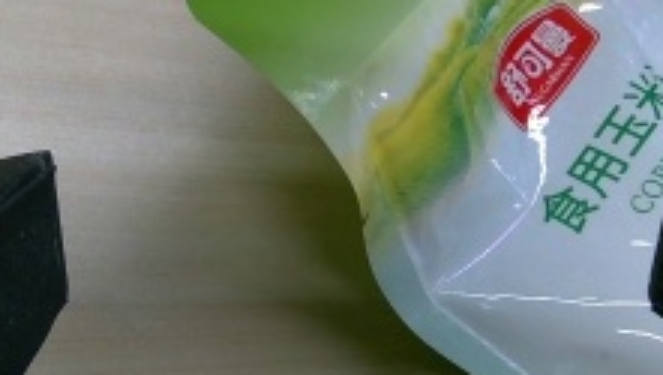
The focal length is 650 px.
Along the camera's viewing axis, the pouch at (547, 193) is 5.9 in out.
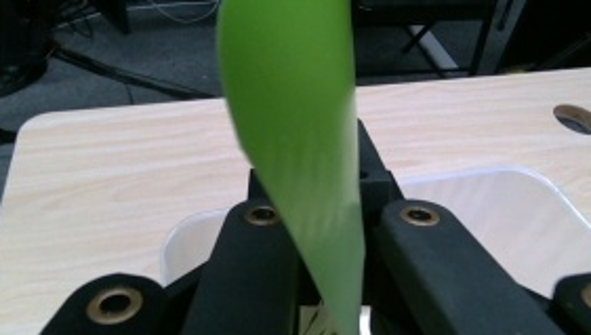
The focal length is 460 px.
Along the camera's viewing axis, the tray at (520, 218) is 11.8 in out.
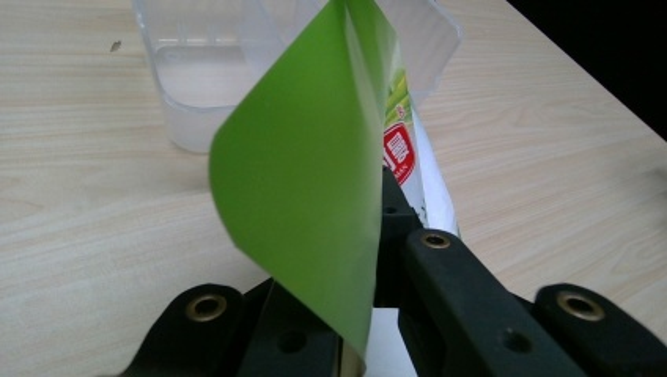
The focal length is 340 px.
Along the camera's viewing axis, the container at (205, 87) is 10.9 in out.
